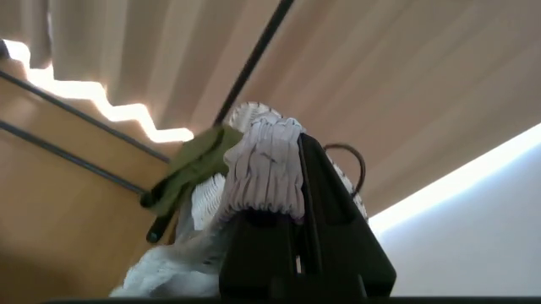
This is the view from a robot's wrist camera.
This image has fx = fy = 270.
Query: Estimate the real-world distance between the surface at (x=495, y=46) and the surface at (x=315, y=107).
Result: Straight line: 48.9 cm.
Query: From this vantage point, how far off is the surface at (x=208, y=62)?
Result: Looks like 85.3 cm.
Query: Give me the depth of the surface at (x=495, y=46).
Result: I'd estimate 69.4 cm.
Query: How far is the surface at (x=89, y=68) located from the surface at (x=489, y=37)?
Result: Roughly 118.1 cm in a straight line.
